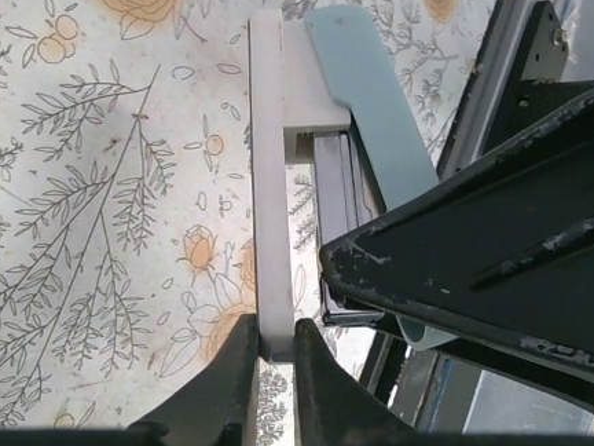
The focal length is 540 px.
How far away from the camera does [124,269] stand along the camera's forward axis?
217 mm

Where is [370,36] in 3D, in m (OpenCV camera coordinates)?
(0.021, -0.054, 0.158)

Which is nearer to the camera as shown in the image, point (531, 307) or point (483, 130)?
point (531, 307)

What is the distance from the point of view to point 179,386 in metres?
0.241

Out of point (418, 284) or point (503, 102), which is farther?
point (503, 102)

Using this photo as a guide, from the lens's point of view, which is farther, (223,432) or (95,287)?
(95,287)

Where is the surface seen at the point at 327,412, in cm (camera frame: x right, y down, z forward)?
(0.5, 2.9, 8.0)

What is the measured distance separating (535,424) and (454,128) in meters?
0.362

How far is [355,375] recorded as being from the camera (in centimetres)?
33.5

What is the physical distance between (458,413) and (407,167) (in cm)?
35.2

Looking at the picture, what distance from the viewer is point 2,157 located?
0.182m

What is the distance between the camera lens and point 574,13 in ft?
1.675

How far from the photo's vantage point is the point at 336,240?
0.442ft

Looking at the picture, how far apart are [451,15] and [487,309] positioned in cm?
30.7

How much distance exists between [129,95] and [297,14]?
10.4cm

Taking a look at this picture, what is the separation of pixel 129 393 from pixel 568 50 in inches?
19.42

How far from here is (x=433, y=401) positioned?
1.329 ft

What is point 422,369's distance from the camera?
0.391 m

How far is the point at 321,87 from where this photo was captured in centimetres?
15.2

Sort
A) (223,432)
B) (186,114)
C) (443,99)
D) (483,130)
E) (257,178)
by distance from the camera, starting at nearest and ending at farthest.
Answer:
(223,432), (257,178), (186,114), (443,99), (483,130)

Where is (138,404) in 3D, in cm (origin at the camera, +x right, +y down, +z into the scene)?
(-6.9, 7.9, 22.7)

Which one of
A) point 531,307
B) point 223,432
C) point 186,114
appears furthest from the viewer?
point 186,114

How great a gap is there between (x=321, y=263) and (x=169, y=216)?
0.114 meters
